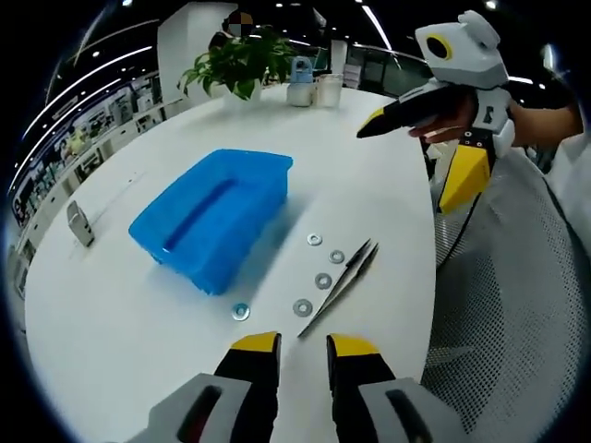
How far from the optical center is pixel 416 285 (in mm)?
170

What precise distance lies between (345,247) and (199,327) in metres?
0.162

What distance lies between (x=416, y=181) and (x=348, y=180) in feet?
0.423

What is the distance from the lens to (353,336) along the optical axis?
0.142 meters

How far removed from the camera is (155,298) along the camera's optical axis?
0.152 m

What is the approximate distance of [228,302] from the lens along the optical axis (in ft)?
0.520

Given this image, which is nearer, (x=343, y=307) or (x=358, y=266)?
(x=343, y=307)

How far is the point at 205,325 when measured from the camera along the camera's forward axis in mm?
143

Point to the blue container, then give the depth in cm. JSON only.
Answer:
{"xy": [213, 222], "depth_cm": 21.5}

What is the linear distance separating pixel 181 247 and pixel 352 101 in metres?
0.909

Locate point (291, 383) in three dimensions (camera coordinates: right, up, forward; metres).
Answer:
(-0.011, -0.110, 0.117)

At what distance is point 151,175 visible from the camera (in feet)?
1.009

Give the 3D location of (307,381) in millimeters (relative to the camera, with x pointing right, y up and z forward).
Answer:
(1, -108, 118)

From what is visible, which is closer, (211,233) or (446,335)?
(446,335)

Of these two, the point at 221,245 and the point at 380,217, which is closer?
the point at 221,245

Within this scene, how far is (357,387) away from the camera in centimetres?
5.6

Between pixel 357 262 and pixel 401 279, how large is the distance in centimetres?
4.8

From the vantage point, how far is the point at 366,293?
16.7 cm
